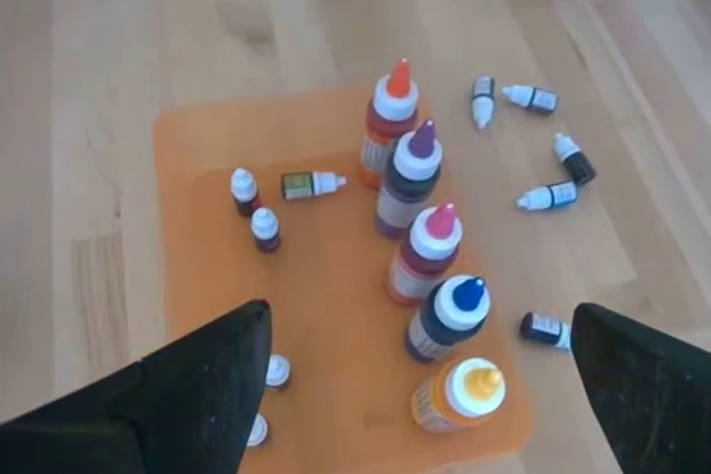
[request] Width of the lid at 432,243 please.
[reply] It's about 2.9 cm across.
[request] Kindly provide the distance between the lid at 432,243 and the small dark bottle at 575,160.
[reply] That's roughly 20.2 cm.
[request] Compute the depth of the small dark bottle at 575,160 in camera coordinates.
[reply] The small dark bottle at 575,160 sits about 40.6 cm away.
